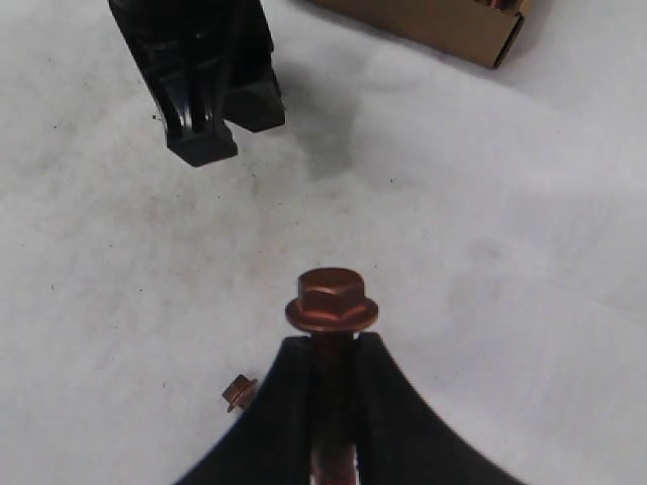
Input: Please verify whether the lens is less than 0.14 m from the bolt at pixel x=333, y=299. (yes/no)
Output: yes
Input: How far into the scene is the spot at x=527, y=189, counting from the camera?
Output: 0.279 m
Input: If you measured straight from the spot at x=515, y=464 to the bolt at pixel x=333, y=299 with a ruler, what would you get?
Output: 0.204 m
Input: The spot at x=102, y=63 — depth?
Output: 0.306 m
